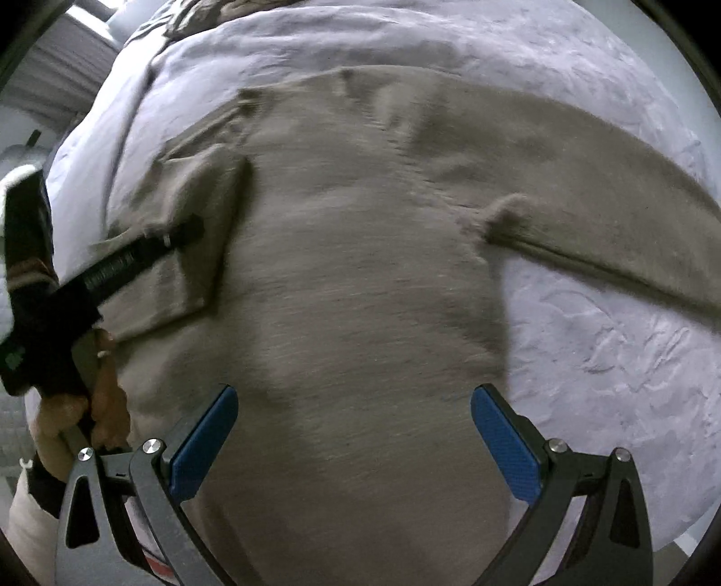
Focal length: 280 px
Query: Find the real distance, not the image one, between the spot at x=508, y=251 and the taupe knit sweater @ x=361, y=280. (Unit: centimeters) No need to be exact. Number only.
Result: 9
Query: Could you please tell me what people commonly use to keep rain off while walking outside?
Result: An umbrella
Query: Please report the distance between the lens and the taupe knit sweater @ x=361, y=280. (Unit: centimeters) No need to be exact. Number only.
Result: 15
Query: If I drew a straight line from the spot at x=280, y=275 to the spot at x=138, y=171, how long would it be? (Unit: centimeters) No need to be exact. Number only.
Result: 27
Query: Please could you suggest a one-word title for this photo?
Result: Laundry
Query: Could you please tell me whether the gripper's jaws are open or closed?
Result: Open
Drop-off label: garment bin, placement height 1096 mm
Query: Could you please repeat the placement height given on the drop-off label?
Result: The placement height on the label is 1096 mm.
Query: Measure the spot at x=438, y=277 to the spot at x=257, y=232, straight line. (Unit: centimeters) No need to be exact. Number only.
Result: 12
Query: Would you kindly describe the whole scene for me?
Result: A brownish-grey long-sleeved garment is spread out on a pale, wrinkled fabric surface, with one sleeve folded over and the other stretched out to the side. Gripper jaws with blue pads show at the bottom of the view. On the left, a hand is holding a black device.
